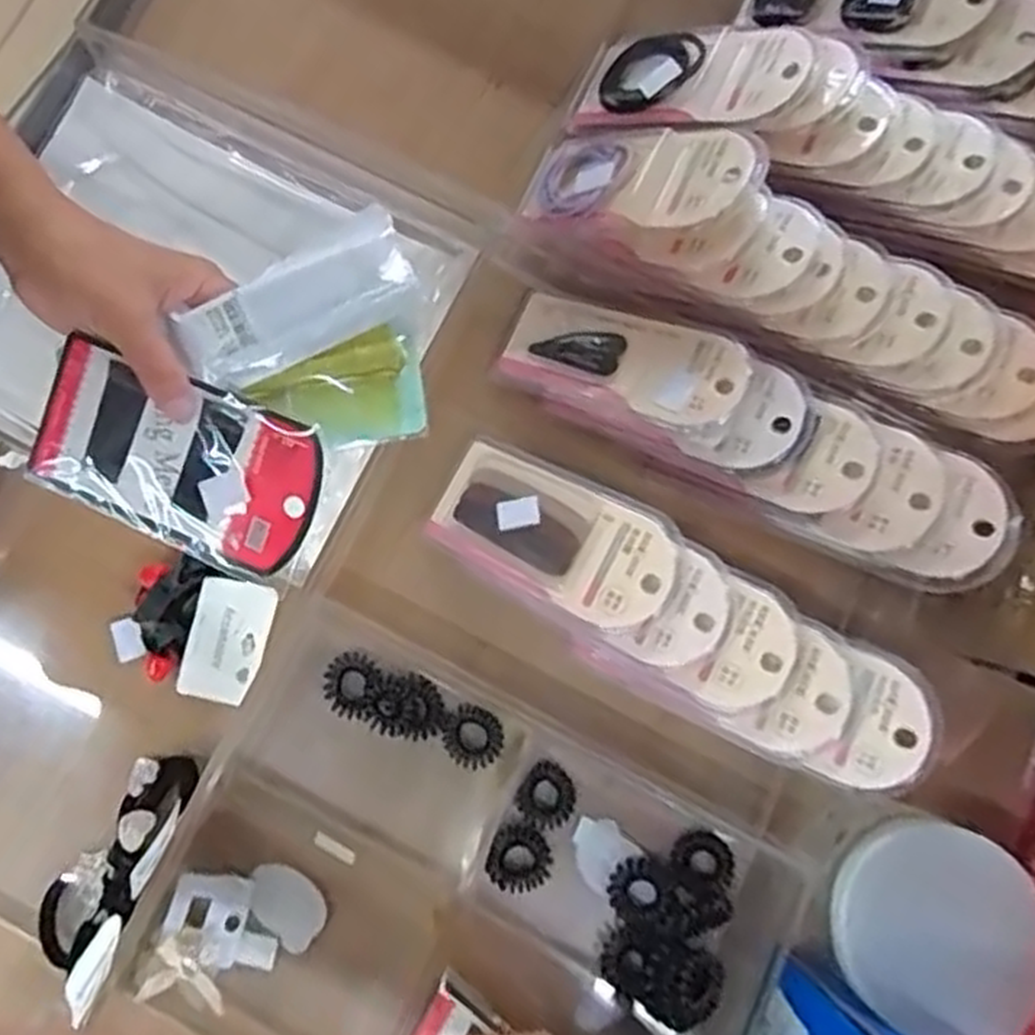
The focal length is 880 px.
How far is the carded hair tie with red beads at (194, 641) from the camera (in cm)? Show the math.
Opposite edges: (113, 621), (256, 676)
True span ≈ 8.8 cm
Span in the image = √((256 − 113)² + (676 − 621)²) = 153 px
Distance = focal length × true span / span in the image = 880 × 8.8 / 153 = 50.6 cm
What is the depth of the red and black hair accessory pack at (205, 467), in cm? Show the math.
Opposite edges: (45, 408), (314, 521)
True span ≈ 13.5 cm
Span in the image = √((314 − 45)² + (521 − 408)²) = 292 px
Distance = focal length × true span / span in the image = 880 × 13.5 / 292 = 40.7 cm
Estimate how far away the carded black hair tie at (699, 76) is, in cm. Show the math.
Opposite edges: (592, 76), (809, 76)
True span ≈ 12.8 cm
Span in the image = 809 − 592 = 217 px
Distance = focal length × true span / span in the image = 880 × 12.8 / 217 = 51.9 cm
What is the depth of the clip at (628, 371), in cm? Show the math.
Opposite edges: (509, 339), (745, 395)
True span ≈ 13.9 cm
Span in the image = √((745 − 509)² + (395 − 339)²) = 243 px
Distance = focal length × true span / span in the image = 880 × 13.9 / 243 = 50.3 cm
